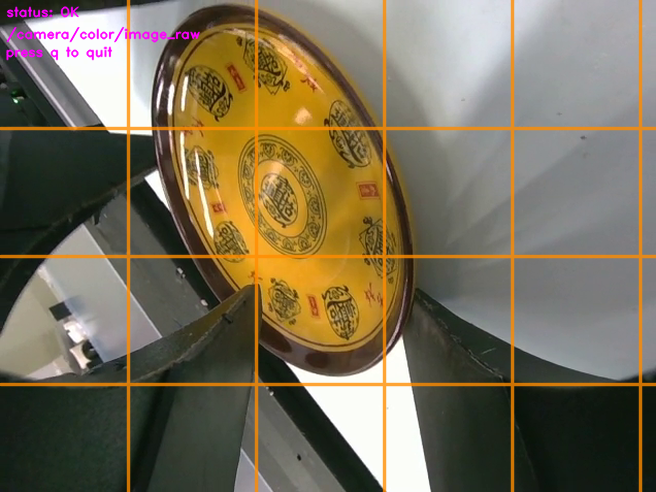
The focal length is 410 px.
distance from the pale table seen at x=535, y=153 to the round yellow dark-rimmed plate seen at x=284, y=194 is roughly ten centimetres
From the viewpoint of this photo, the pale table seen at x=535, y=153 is ten centimetres away.
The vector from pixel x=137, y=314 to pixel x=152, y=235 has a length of fourteen centimetres.
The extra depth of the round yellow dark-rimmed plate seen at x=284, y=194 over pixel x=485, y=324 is three centimetres.
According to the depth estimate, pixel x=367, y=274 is fifteen centimetres from the camera.
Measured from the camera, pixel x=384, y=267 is fourteen centimetres away.
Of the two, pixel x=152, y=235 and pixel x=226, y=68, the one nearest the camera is pixel x=226, y=68.
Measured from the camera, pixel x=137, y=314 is forty-one centimetres away.
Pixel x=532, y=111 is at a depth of ten centimetres.
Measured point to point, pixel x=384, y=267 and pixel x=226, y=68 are ten centimetres apart.
